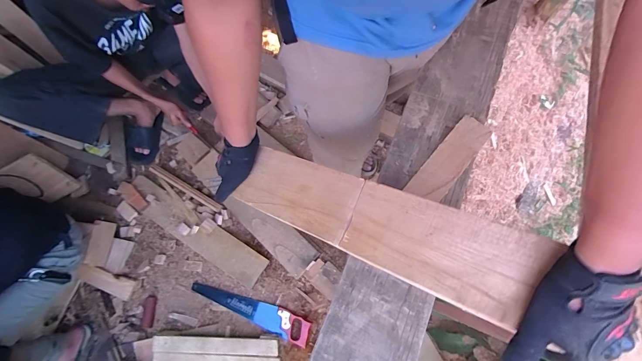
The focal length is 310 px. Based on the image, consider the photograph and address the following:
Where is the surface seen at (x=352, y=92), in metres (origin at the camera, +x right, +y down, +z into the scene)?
(0.055, -0.156, 0.540)

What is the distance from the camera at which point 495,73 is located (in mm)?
623

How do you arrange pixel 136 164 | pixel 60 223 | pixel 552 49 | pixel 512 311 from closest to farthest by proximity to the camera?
pixel 512 311 < pixel 60 223 < pixel 136 164 < pixel 552 49

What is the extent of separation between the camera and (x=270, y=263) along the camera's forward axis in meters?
1.155

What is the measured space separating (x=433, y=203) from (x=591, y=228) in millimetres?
176

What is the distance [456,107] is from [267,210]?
0.420 m

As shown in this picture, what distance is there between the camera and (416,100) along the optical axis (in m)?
0.614

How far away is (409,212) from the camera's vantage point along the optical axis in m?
0.449

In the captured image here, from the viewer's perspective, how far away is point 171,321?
1.131 meters

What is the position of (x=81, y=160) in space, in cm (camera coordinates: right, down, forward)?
(-104.7, -8.9, 133.7)

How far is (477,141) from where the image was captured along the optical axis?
0.570m

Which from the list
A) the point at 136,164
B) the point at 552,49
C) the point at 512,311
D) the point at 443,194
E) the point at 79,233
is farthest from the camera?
the point at 552,49

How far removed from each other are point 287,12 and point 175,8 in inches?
18.98

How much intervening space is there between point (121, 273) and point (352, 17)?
1269 millimetres

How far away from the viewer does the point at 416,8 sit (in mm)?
398

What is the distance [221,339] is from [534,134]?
179.0cm

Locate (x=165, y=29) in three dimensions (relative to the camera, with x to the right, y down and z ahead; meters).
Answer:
(-0.549, -0.534, 1.084)

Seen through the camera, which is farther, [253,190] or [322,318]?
[322,318]

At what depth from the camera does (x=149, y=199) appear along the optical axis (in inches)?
47.37

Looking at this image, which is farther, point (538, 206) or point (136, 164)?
point (538, 206)

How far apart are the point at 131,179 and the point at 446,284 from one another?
1331 millimetres

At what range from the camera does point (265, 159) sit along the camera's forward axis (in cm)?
61.6

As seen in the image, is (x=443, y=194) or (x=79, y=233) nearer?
(x=443, y=194)
